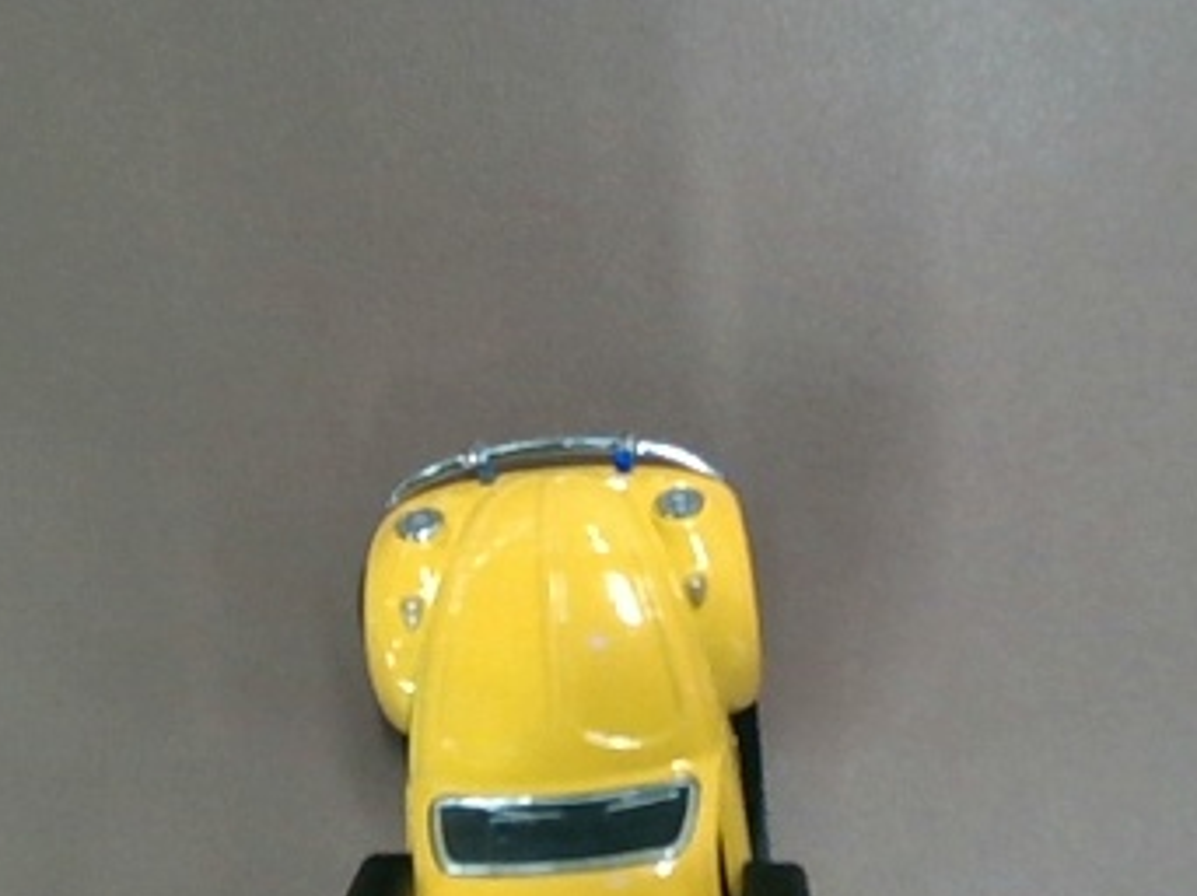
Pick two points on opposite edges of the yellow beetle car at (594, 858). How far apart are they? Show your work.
True size ≈ 3.7 cm
Edges: (417, 877), (751, 843)
Size in pixels = √((751 - 417)² + (877 - 843)²) = 336 px
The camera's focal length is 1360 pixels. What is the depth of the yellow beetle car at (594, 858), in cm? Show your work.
Distance = focal length × true size / size in pixels = 1360 × 3.7 / 336 = 15.0 cm
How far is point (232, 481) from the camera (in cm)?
17.9
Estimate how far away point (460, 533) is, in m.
0.157
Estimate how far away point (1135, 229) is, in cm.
17.6
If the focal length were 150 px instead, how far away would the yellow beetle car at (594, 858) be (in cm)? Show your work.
Distance = focal length × true size / size in pixels = 150 × 3.7 / 336 = 1.7 cm
